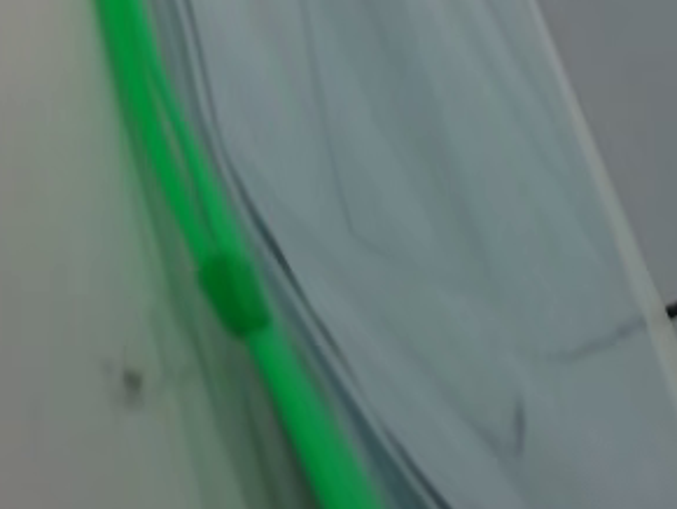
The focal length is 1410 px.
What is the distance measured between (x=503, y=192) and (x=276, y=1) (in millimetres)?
106

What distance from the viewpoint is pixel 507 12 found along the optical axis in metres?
0.451

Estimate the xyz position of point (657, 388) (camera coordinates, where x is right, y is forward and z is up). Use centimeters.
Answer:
(9.4, 42.5, -4.0)

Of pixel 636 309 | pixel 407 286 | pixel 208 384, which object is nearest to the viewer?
pixel 208 384

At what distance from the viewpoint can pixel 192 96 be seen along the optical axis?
239 mm

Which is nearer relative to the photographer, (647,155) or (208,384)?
(208,384)

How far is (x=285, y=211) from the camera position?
0.250 m

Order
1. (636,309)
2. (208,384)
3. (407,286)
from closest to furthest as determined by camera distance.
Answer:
1. (208,384)
2. (407,286)
3. (636,309)

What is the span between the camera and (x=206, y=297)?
221mm

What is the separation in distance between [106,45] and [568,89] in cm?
28.8

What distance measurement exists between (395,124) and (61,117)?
0.409 ft

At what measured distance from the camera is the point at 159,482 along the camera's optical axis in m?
0.193

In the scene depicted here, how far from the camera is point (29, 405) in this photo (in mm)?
176

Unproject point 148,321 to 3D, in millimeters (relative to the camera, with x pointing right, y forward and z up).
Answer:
(-28, 205, -10)

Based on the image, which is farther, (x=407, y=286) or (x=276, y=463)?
(x=407, y=286)

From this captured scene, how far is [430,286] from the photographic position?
0.977ft

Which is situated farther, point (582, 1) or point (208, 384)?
point (582, 1)

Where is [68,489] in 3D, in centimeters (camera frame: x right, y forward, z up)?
(-3.4, 17.7, -2.9)

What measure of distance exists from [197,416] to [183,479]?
12mm

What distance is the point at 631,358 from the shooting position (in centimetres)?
41.2

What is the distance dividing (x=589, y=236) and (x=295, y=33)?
0.549 ft

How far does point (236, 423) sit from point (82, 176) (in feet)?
0.146

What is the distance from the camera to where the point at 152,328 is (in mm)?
206
